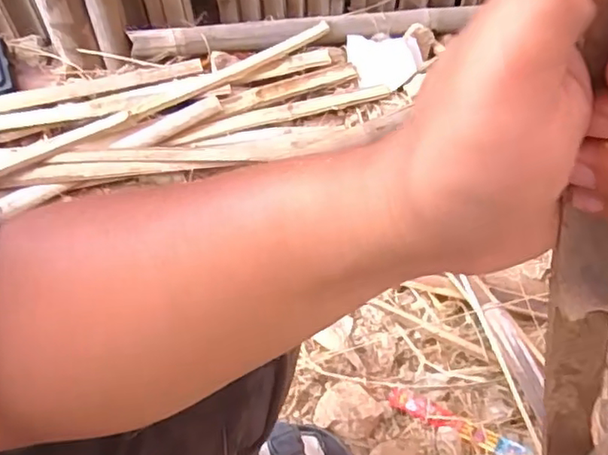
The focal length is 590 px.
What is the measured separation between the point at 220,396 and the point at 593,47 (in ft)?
0.89

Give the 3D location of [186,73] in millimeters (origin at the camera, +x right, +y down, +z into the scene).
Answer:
(-195, -257, 982)

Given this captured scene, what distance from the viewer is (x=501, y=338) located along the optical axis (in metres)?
0.74

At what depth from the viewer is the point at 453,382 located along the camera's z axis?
75.1 centimetres

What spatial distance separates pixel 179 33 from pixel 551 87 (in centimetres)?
93.2

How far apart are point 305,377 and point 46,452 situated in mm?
487

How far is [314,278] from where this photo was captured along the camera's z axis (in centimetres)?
20.9

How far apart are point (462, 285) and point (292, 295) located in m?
0.62

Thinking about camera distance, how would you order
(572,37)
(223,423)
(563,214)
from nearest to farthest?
1. (572,37)
2. (563,214)
3. (223,423)

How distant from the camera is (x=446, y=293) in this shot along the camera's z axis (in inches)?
31.54

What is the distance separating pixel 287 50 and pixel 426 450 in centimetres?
64.8

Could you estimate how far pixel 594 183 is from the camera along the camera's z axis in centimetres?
17.3

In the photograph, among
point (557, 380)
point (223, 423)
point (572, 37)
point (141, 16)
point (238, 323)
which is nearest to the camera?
point (572, 37)

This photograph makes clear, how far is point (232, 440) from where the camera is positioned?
1.171 feet

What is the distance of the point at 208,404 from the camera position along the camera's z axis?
0.34 m

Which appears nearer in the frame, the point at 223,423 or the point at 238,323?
the point at 238,323

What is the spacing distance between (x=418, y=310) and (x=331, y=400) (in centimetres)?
17.7

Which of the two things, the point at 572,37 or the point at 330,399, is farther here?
the point at 330,399

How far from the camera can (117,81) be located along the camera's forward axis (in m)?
0.98

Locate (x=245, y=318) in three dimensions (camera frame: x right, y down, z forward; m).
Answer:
(-0.022, 0.035, 0.227)

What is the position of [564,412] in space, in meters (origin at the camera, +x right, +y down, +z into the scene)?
(0.135, 0.096, 0.304)

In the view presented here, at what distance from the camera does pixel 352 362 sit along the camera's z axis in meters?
0.78

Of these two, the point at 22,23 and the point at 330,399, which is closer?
the point at 330,399
